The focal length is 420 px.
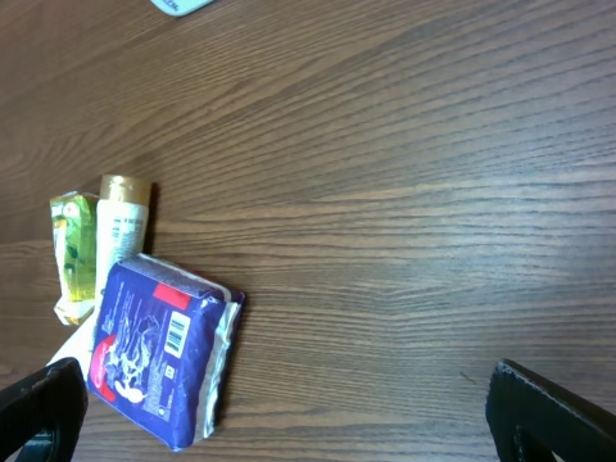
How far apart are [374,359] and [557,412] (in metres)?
0.24

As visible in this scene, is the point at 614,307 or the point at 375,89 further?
the point at 375,89

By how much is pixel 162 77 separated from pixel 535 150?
13.97 inches

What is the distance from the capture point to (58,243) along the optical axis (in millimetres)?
407

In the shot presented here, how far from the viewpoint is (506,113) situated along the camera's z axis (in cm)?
28.1

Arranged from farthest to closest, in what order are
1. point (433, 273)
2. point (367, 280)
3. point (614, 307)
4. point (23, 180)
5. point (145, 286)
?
1. point (23, 180)
2. point (145, 286)
3. point (367, 280)
4. point (433, 273)
5. point (614, 307)

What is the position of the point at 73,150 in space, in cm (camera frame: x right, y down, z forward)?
(-28.6, -9.8, 48.9)

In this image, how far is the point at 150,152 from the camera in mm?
429

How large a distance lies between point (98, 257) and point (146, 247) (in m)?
0.05

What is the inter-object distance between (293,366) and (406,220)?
14.7 cm

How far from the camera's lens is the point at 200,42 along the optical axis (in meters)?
0.41

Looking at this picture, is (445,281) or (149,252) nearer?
(445,281)

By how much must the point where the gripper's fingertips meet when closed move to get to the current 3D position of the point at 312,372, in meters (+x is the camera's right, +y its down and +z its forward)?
(0.009, 0.077, 0.234)

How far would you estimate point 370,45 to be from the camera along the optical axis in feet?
1.07

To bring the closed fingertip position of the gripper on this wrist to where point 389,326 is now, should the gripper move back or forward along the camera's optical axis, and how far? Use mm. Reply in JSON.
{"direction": "forward", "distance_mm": 210}

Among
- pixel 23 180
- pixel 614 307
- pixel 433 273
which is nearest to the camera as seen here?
pixel 614 307

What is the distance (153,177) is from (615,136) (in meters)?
0.38

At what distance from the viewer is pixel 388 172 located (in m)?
0.31

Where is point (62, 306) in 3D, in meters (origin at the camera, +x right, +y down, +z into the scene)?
(-0.250, 0.076, 0.407)

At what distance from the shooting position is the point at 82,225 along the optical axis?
1.346 feet

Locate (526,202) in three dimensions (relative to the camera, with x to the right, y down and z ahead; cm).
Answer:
(13.9, -1.8, 27.2)

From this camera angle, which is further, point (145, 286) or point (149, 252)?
point (149, 252)

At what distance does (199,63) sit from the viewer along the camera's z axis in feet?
1.33

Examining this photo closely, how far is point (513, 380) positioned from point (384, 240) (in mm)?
227

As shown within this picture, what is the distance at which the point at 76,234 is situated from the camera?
40.8cm

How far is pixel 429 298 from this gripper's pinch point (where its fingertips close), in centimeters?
21.9

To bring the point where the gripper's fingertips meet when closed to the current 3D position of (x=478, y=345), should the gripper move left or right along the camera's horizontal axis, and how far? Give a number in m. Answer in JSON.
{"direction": "right", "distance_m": 0.117}
